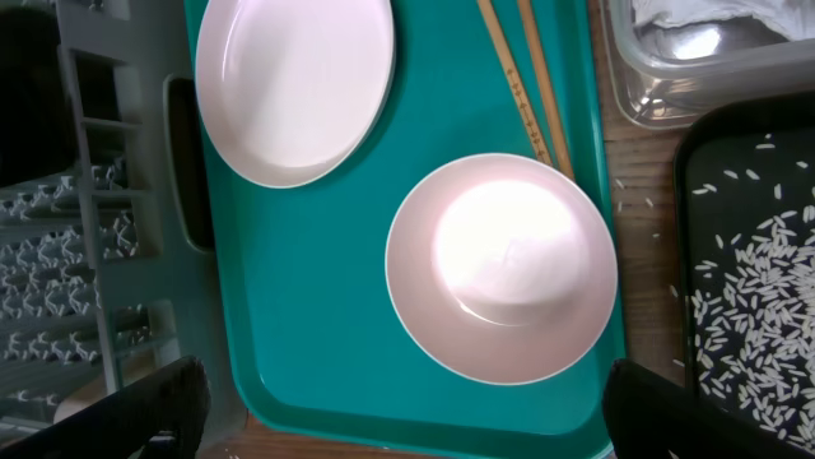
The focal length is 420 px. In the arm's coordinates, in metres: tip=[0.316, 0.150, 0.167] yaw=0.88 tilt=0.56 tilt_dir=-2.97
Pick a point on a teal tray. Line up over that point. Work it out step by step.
Teal tray: at (338, 380)
Spot straight below the gripper: (525, 267)
Gap right in the image ≈ -0.139 m
Gap up in the image ≈ -0.099 m
Image right, in the arm's axes = (cos(yaw), sin(yaw)) = (cos(0.88), sin(0.88)) = (0.637, 0.771)
Image up, in the arm's axes = (-sin(yaw), cos(yaw)) = (-0.771, 0.637)
Move = gap right * image right + gap up * image up = -0.139 * (0.637, 0.771) + (-0.099) * (-0.771, 0.637) = (-0.012, -0.170) m
Goal = tip + move = (0.316, 0.150) + (-0.012, -0.170) = (0.304, -0.020) m
Distance to move = sqrt((-0.012)^2 + (-0.170)^2) = 0.170 m
Lined up already (within 0.02 m)? 0.170 >= 0.02, so no
